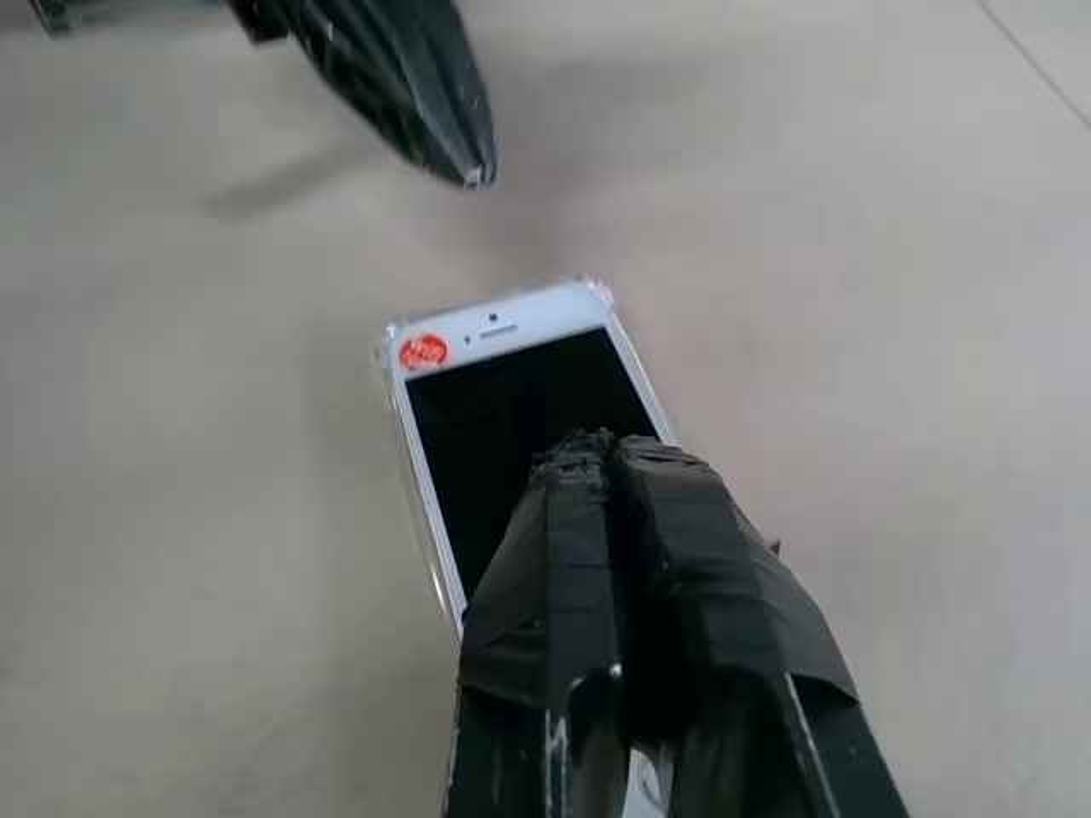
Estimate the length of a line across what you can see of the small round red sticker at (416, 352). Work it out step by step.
Actual size ≈ 1.2 cm
Opposite edges: (399, 355), (448, 347)
Apparent size = √((448 - 399)² + (355 - 347)²) = 50 px
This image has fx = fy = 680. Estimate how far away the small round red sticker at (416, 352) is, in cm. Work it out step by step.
Distance from the camera = focal length · actual size / apparent size = 680 · 1.2 / 50 = 16.3 cm
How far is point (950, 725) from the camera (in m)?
0.129
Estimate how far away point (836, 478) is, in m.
0.155
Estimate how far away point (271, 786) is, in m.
0.124
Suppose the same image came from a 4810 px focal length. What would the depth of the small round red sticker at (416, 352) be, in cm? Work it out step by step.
Distance from the camera = focal length · actual size / apparent size = 4810 · 1.2 / 50 = 115.4 cm
